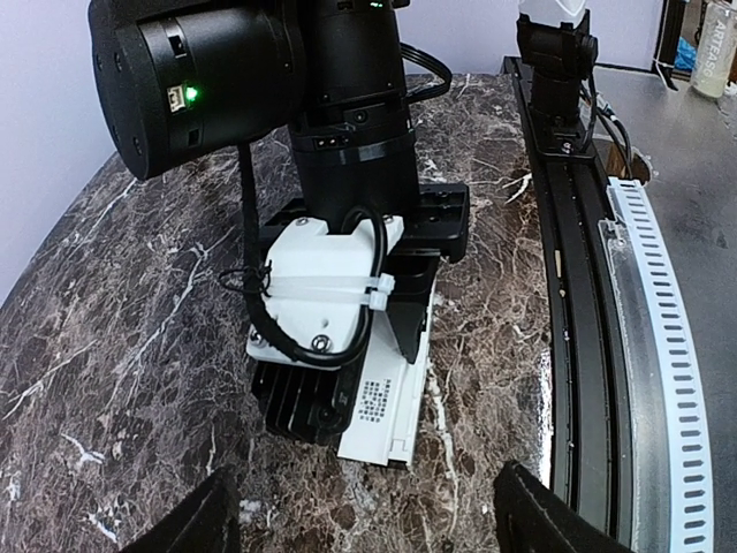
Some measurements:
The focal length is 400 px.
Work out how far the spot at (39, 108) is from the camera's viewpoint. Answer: 48.1cm.
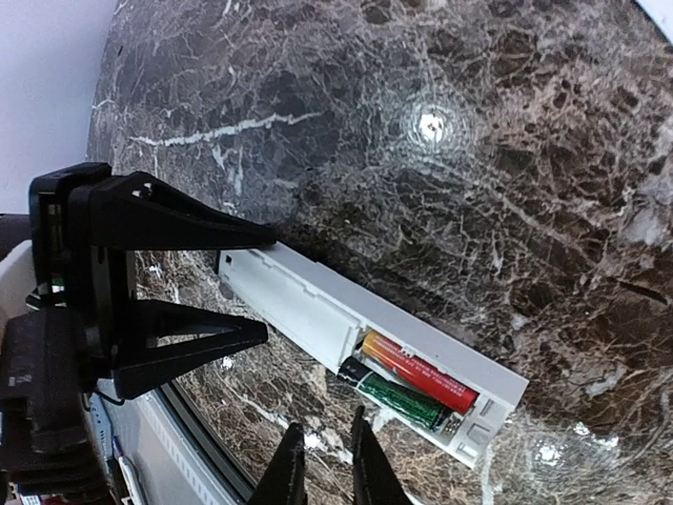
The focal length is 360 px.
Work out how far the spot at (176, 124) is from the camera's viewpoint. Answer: 25.4cm.
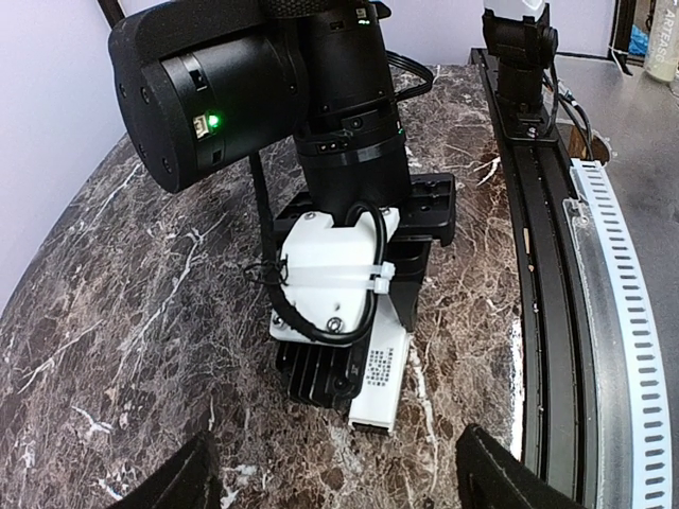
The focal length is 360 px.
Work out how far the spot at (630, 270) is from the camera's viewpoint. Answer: 25.0cm.
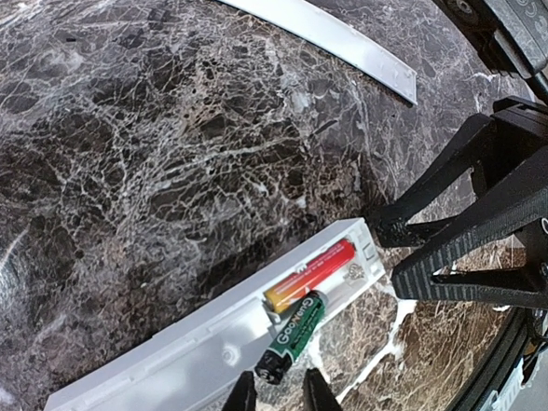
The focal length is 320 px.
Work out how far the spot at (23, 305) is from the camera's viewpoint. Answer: 9.1cm.
